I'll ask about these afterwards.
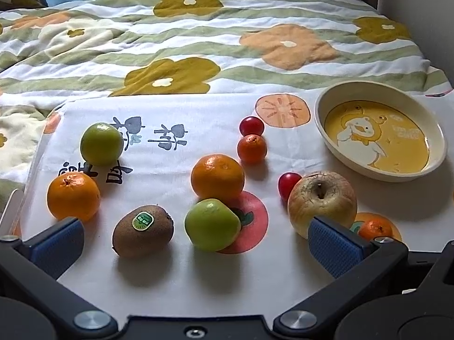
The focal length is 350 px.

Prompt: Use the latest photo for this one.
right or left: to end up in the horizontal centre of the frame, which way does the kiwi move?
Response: right

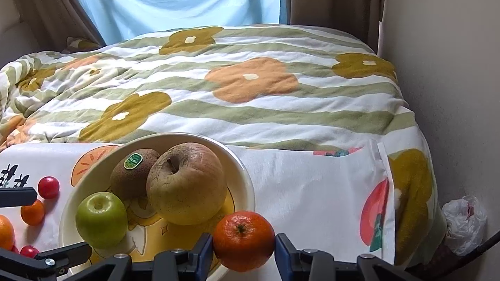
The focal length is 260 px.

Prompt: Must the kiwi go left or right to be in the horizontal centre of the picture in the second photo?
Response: right

